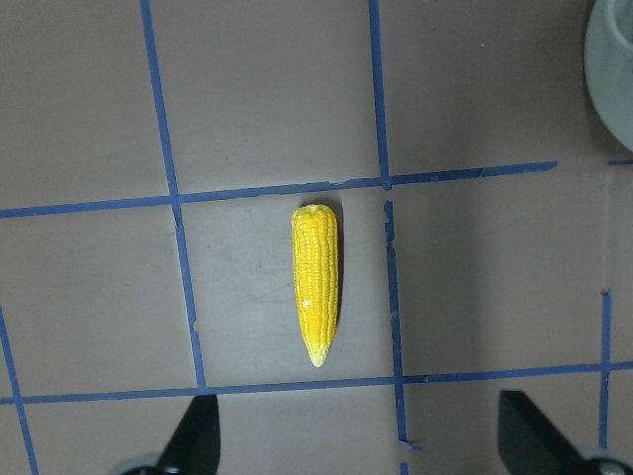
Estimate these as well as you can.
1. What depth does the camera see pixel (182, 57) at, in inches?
Approx. 19.3 in.
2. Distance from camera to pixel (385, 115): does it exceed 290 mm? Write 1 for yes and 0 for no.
1
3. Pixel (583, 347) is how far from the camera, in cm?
Approx. 53.1 cm.
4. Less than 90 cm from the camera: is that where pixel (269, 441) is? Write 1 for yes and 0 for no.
1
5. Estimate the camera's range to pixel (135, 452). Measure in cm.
Approx. 58.7 cm.
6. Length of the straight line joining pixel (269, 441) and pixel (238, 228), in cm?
Approx. 27.3 cm.
